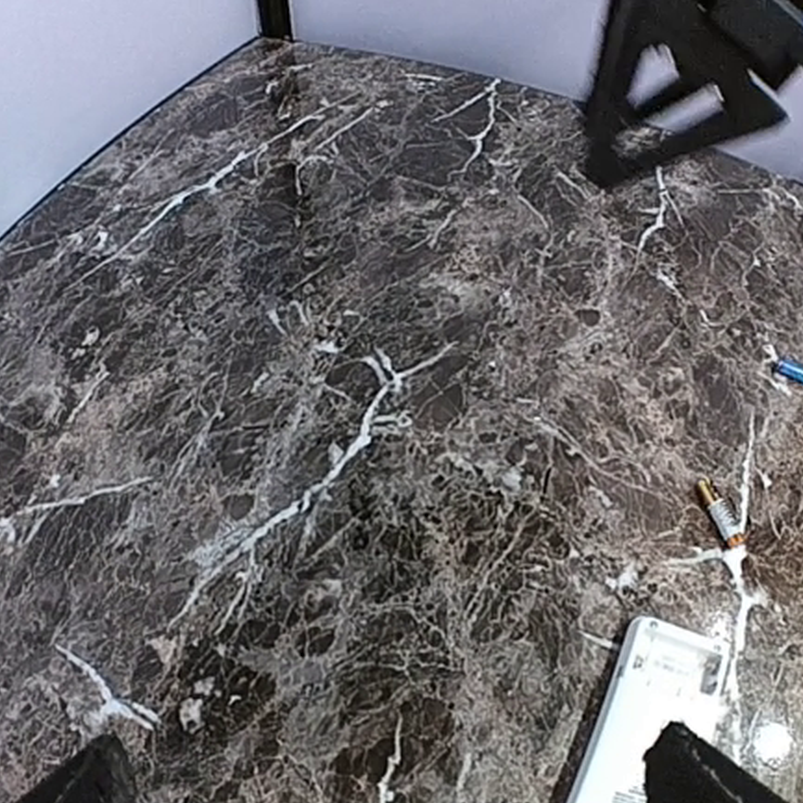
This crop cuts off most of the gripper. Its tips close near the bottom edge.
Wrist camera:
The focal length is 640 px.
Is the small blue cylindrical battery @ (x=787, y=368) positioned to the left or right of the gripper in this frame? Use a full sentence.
To grasp the small blue cylindrical battery @ (x=787, y=368), the jaws have to slide right.
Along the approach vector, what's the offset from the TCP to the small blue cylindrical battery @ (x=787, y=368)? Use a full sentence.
Along the tool axis, the small blue cylindrical battery @ (x=787, y=368) sits beyond the tool tip by 29.1 cm.
